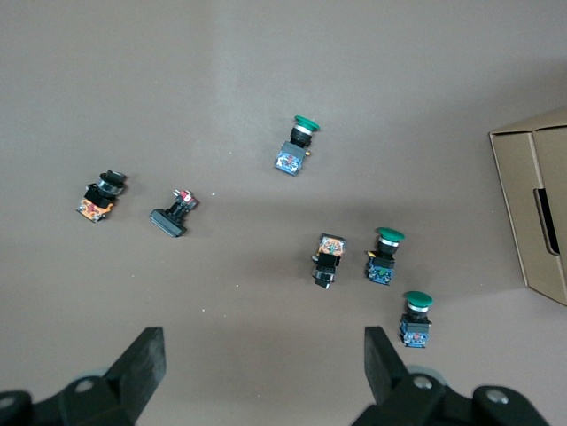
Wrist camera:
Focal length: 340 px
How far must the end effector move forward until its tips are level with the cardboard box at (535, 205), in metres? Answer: about 0.278 metres
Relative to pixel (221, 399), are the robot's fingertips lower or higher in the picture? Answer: higher
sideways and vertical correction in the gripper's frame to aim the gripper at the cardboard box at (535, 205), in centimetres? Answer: right: 33.6 centimetres, up: 3.9 centimetres
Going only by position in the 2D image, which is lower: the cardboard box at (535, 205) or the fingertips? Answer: the fingertips
